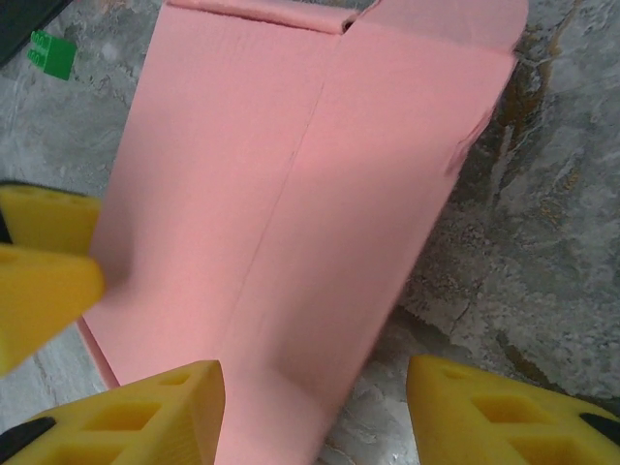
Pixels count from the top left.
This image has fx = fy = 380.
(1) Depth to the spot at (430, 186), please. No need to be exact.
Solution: about 0.08 m
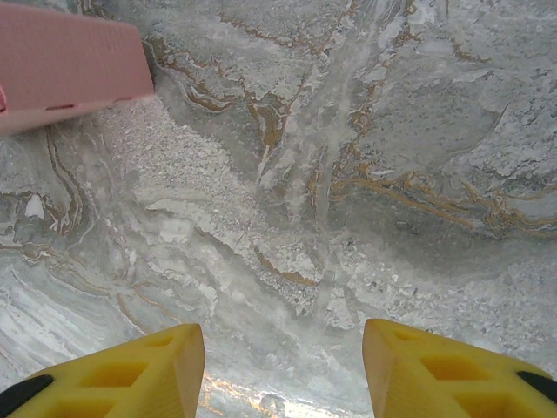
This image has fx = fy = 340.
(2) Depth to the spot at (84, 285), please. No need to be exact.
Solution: about 0.23 m
